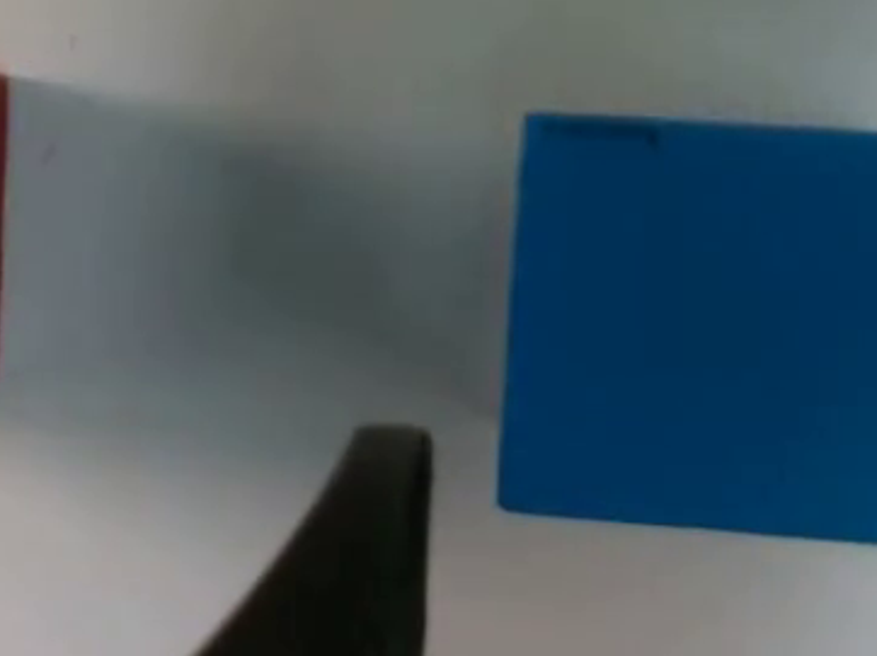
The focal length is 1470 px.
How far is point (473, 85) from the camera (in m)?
0.230
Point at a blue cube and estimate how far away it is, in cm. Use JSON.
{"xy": [718, 361], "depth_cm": 17.5}
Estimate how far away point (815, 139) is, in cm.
17.5
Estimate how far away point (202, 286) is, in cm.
23.4
